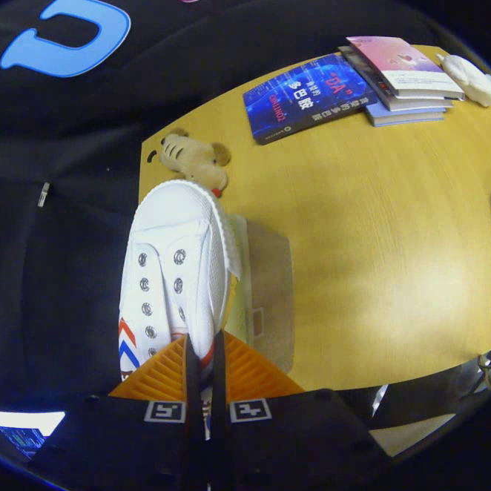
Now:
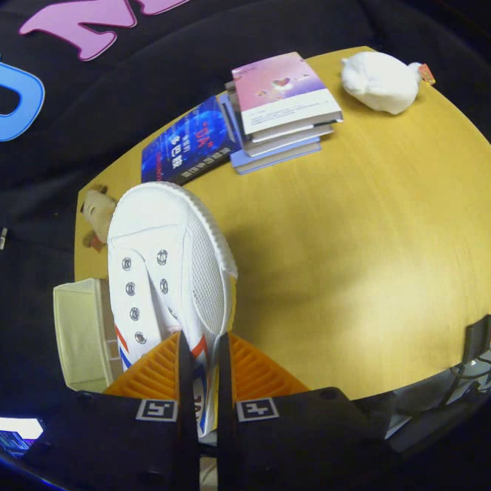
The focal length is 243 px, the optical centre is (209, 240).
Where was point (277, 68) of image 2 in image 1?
[392, 46]
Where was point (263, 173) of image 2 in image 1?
[396, 130]
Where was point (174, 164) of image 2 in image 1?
[302, 105]
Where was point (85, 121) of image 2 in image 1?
[171, 61]
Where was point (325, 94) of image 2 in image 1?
[447, 77]
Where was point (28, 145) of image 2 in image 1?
[94, 85]
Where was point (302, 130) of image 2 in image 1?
[435, 99]
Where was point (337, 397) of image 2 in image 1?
on the gripper
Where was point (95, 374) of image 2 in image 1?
hidden
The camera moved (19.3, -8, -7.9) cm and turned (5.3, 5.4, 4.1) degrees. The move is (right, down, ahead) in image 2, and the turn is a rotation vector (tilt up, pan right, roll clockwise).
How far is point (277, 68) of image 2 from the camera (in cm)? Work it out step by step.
Same point in image 1: (392, 46)
Lens distortion: too large to triangulate
Estimated depth ≈ 34.7 cm
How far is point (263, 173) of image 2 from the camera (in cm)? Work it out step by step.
Same point in image 1: (396, 130)
Lens distortion: too large to triangulate
Estimated depth ≈ 41.5 cm
